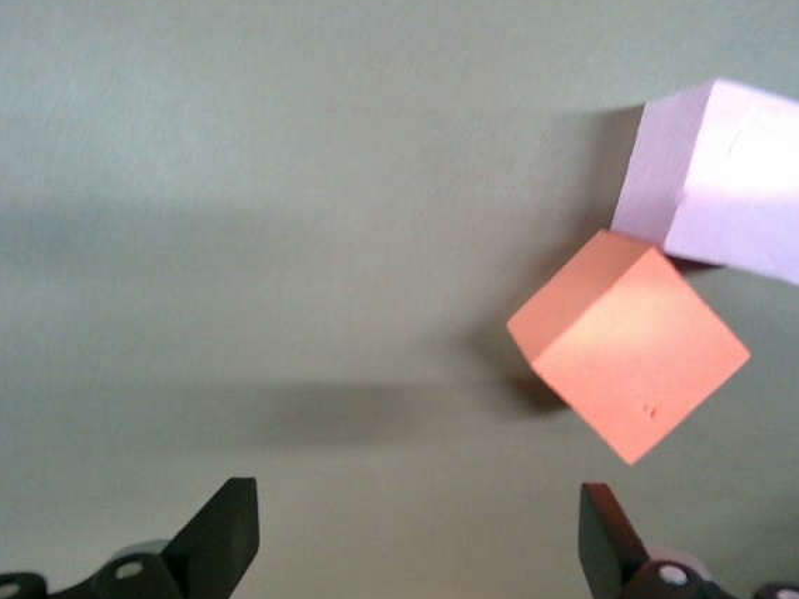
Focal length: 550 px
Prompt: Suppose the laid orange block at pixel [616, 333] gets packed so it sits right over the pink cube at pixel [741, 179]. In the photo, does the laid orange block at pixel [616, 333] move right or left?
Response: right

Prompt: Looking from the camera, where would a wedge on the laid orange block at pixel [616, 333] stop it from drifting sideways into the pink cube at pixel [741, 179], left or right?
Response: right

